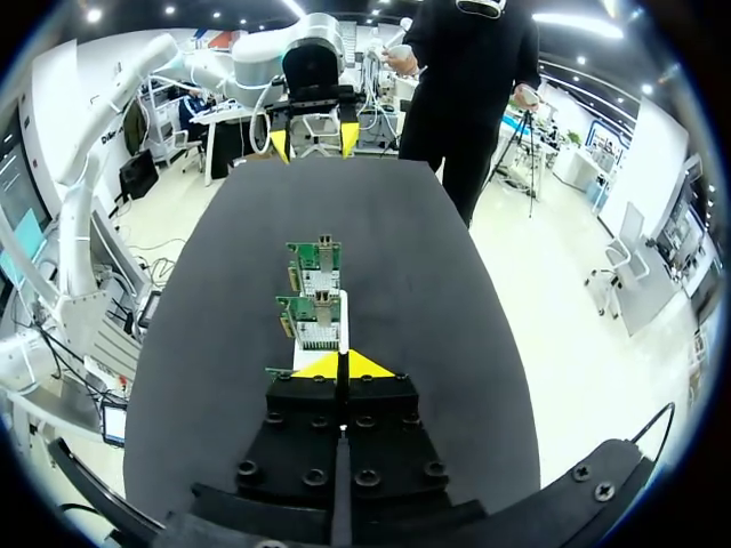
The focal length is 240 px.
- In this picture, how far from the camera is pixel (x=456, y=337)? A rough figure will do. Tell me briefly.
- In this image, the depth of pixel (x=456, y=337) is roughly 35 centimeters.
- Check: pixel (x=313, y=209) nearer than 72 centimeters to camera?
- yes
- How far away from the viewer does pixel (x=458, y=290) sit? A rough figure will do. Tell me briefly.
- Pixel (x=458, y=290) appears at a camera distance of 41 centimeters.
